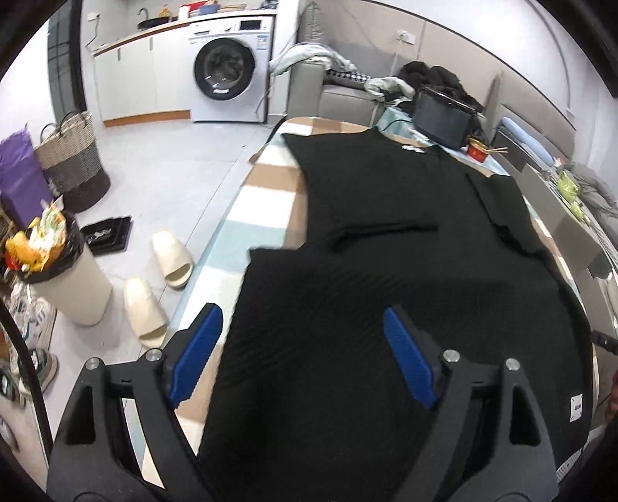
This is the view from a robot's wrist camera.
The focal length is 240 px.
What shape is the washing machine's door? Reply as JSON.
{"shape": "round"}
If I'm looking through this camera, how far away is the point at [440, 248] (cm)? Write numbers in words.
Twenty-four centimetres
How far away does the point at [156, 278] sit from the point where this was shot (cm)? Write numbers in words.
Seventy-eight centimetres
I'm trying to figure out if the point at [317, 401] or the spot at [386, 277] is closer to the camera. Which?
The point at [317, 401]
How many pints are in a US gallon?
Eight pints
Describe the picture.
A gripper with blue pads reaches over black clothing laid out on a checked surface, in a room with a washing machine, a sofa, slippers and a full trash bin.
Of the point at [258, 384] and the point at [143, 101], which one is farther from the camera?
The point at [143, 101]
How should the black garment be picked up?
Pinch a loose edge or fold of the fabric and lift it slowly so it doesn't snag or drag other things along.
